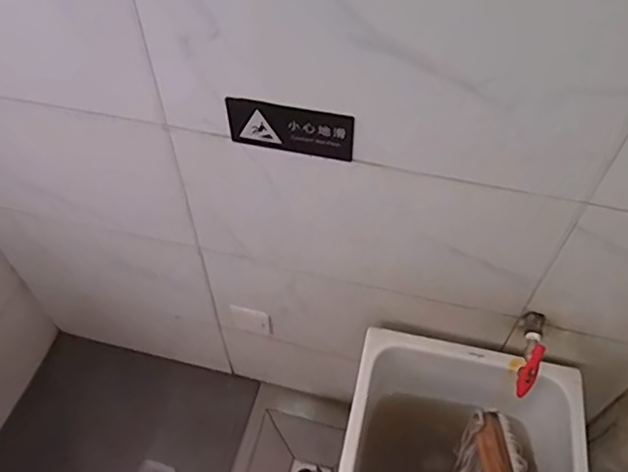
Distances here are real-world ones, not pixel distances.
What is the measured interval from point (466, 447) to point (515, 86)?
0.583m

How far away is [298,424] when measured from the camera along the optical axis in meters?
1.360

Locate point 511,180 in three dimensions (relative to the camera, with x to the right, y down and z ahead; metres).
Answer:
(0.260, -0.073, 0.727)

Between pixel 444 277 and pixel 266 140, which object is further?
pixel 444 277

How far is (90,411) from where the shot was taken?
4.937 ft

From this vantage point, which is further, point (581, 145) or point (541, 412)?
point (541, 412)

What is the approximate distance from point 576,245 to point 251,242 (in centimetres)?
52.5

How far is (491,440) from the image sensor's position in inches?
30.03

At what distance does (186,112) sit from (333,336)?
0.563 metres

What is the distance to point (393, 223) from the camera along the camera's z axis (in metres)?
0.833

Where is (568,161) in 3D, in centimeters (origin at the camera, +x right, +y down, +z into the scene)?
(31.1, -9.1, 67.3)

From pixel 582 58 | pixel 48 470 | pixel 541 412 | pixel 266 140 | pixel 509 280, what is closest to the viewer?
pixel 582 58

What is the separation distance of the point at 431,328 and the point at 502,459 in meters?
0.299

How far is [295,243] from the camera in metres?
0.943

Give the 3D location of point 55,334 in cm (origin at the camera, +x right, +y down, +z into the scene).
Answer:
(-67.2, 25.6, 143.1)

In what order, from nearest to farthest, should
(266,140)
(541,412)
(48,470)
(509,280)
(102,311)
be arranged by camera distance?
1. (266,140)
2. (509,280)
3. (541,412)
4. (102,311)
5. (48,470)

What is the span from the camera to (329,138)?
0.739 meters

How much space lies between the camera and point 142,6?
681mm

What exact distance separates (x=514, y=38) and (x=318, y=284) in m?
0.552

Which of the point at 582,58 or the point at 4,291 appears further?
the point at 4,291

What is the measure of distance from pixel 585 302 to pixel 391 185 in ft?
1.177

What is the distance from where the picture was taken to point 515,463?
2.488 feet

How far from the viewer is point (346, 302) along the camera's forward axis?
3.342ft
